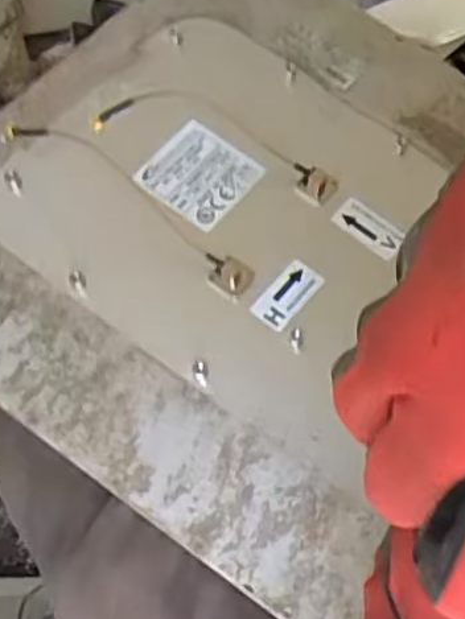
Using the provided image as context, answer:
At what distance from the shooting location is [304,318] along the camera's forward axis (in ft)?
1.296

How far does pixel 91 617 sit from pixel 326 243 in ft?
0.706

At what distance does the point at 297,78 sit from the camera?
45.9 centimetres

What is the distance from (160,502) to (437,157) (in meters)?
0.237

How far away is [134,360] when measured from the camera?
0.384 meters

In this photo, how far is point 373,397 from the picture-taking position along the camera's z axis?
185 mm

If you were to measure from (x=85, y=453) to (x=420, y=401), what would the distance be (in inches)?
8.67

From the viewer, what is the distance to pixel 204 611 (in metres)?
0.328

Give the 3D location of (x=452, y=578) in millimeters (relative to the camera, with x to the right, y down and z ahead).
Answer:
(49, 60, 167)

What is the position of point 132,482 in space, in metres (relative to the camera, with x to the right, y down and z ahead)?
(-0.044, 0.079, 0.357)

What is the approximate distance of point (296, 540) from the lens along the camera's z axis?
34.3 cm

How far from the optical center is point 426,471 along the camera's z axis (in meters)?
0.174

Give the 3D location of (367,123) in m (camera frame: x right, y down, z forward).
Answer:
(0.076, -0.099, 0.447)

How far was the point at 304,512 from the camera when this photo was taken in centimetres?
34.9

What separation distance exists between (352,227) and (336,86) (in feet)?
0.296

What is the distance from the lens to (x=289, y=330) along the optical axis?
38.9 centimetres
